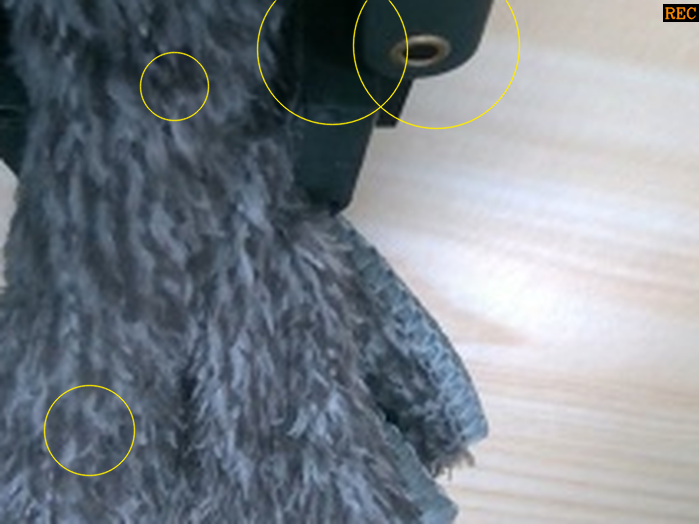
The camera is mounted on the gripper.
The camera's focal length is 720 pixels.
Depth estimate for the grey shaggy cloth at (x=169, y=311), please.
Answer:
about 80 millimeters
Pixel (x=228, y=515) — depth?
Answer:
about 94 millimeters
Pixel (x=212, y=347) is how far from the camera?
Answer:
about 84 millimeters
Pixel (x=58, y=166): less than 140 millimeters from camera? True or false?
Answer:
true
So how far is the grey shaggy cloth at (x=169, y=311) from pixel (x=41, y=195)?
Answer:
about 19 millimeters
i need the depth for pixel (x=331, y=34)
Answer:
about 74 millimeters
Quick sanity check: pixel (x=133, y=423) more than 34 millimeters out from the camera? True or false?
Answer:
true
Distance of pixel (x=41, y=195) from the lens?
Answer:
about 73 millimeters
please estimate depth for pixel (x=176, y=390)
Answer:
about 86 millimeters
